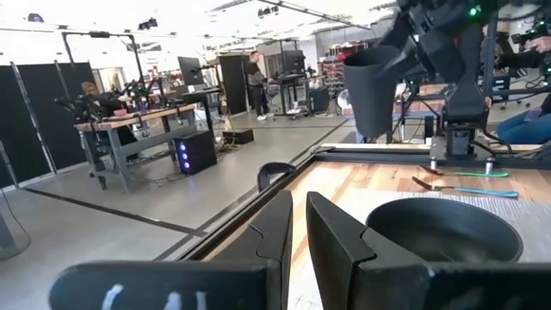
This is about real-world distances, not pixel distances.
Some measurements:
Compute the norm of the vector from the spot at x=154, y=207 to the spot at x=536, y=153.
Just about 2.990 metres.
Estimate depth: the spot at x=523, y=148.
Roughly 0.654 metres from the viewpoint.
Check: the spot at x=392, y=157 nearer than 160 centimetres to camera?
yep
